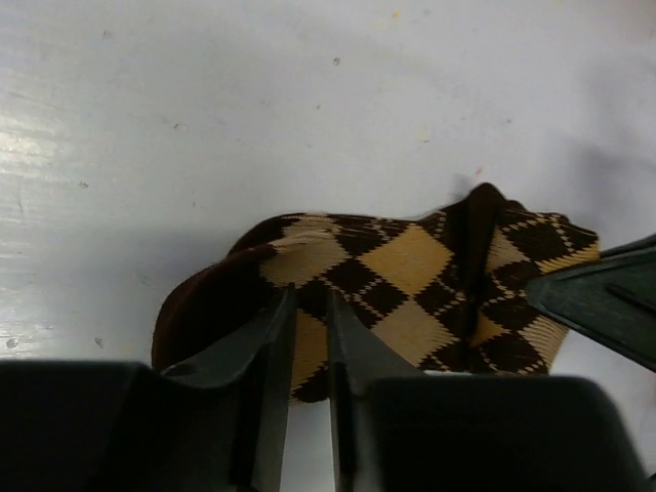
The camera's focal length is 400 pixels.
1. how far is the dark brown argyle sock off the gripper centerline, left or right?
right by 6.0cm
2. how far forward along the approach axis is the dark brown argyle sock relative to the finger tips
3.3cm
